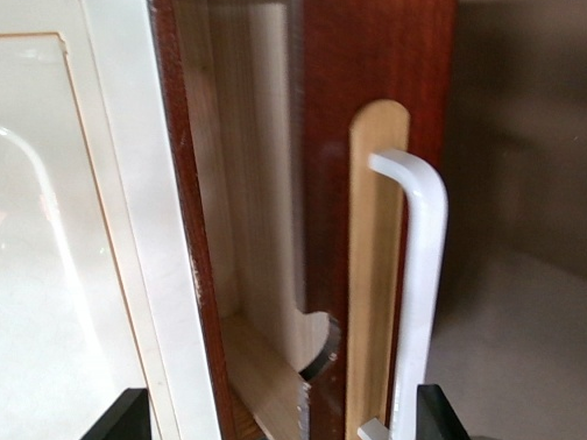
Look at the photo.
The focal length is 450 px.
Depth of the white loop handle at (415,303) from the viewer? A rough figure will do. Tell me briefly.
Roughly 19 cm from the viewpoint.
I'd like the distance from the camera to the spot at pixel (422,347). A rough figure will do. Tell me briefly.
21 cm or so.
How far from the camera would you say the cabinet at (374,45) is? A rough figure will do. Tell me briefly.
The depth is 17 cm.
Given the spot at pixel (136,12) and the spot at pixel (46,356), return the one closer to the camera. Tell me briefly.
The spot at pixel (136,12) is the nearer one.
the depth at the spot at pixel (182,270)? A rough figure will do. Tell me briefly.
About 28 cm.
Would you say the spot at pixel (98,213) sits under 11 cm away from the camera? Reply YES or NO.
NO
Distance between the spot at pixel (182,270) and the cabinet at (374,45) please
A rough figure will do. Tell me briefly.
My estimate is 18 cm.
How distant is the white loop handle at (415,303) from the spot at pixel (59,146)? A rough figure will do. Tell me briefly.
~18 cm
